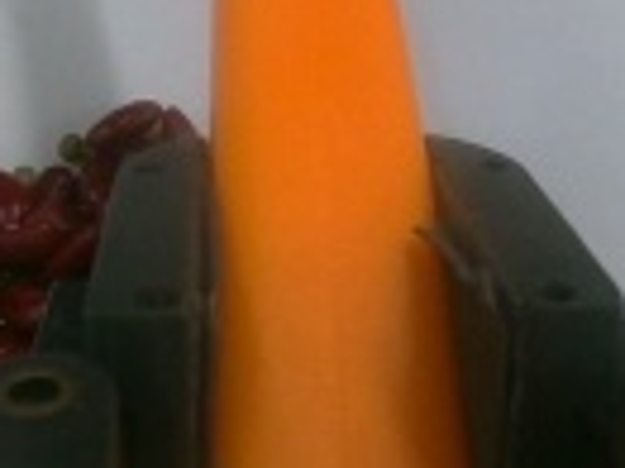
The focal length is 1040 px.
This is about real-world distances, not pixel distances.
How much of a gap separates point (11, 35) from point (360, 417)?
134 millimetres

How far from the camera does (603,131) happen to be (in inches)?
8.65

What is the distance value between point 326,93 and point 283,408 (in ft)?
0.085

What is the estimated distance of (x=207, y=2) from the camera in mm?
207

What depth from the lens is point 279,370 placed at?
0.082 metres

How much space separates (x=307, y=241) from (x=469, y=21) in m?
0.154

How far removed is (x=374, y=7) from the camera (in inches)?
3.63

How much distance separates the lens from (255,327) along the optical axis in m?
0.084

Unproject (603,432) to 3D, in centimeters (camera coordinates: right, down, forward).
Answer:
(2.0, 1.4, 7.5)

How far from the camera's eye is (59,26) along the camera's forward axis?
0.193 m

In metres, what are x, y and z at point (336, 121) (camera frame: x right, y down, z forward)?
(0.002, -0.009, 0.086)

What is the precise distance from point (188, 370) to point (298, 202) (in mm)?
17

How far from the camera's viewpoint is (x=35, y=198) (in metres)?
0.165

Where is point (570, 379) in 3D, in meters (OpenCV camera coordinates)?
(0.018, 0.010, 0.075)

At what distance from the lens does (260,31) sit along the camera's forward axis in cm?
9.1

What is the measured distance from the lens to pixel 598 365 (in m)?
0.075
